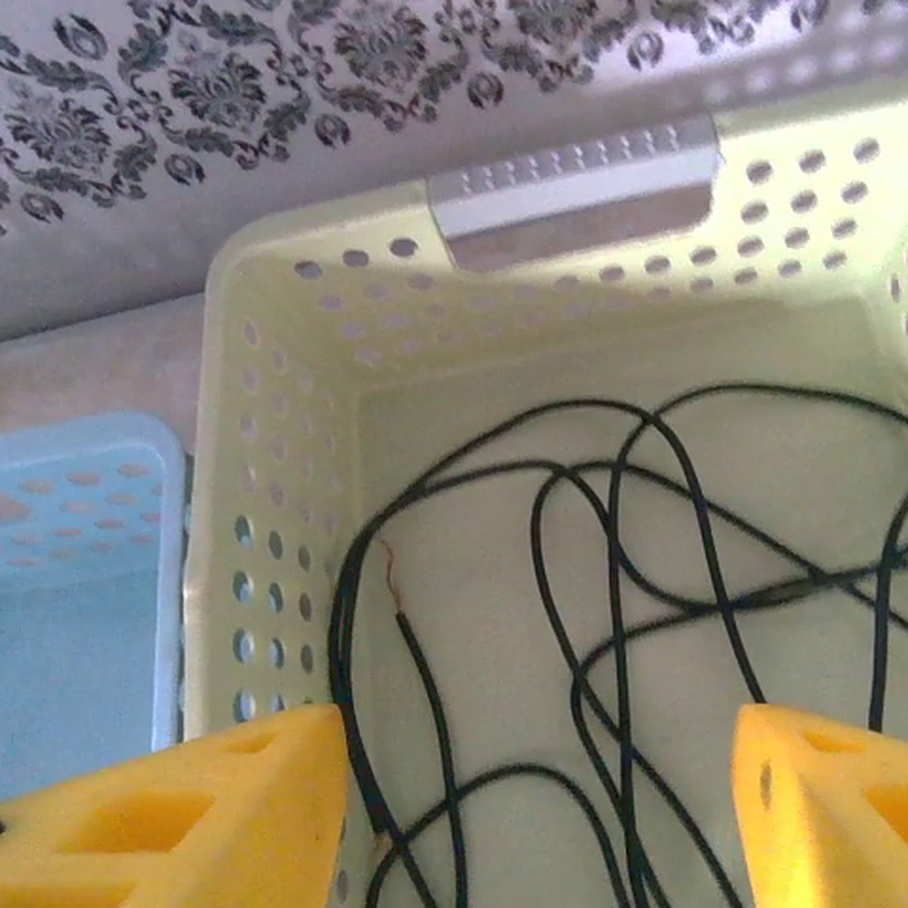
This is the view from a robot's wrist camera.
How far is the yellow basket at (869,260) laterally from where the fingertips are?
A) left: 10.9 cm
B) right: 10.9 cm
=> B)
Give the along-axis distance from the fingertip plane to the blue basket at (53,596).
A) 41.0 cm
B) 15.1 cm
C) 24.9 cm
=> B)
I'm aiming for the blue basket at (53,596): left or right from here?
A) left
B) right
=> A)
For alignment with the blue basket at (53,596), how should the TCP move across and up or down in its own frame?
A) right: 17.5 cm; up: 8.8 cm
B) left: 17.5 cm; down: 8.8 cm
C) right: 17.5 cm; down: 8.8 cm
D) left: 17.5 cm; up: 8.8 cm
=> B)
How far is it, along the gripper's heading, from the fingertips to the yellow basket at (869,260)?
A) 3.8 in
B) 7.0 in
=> B)
